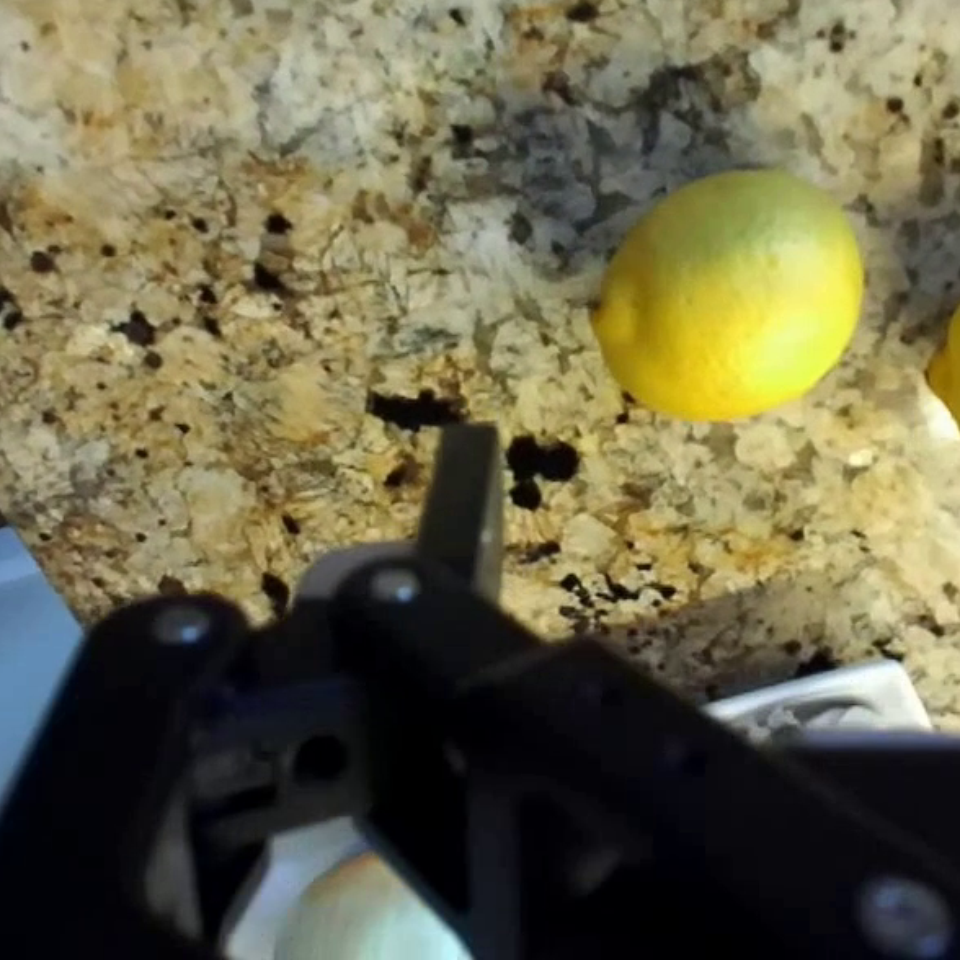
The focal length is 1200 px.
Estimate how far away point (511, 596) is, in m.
0.40
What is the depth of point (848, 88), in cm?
31.3
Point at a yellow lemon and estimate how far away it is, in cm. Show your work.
Location: (727, 309)
Endpoints: (599, 345), (857, 246)
Size in pixels = sqrt((857 - 599)^2 + (345 - 246)^2) = 276 px
Physical size: about 6.7 cm
Depth = focal length * physical size / size in pixels = 1200 * 6.7 / 276 = 29.1 cm
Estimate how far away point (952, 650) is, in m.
0.39
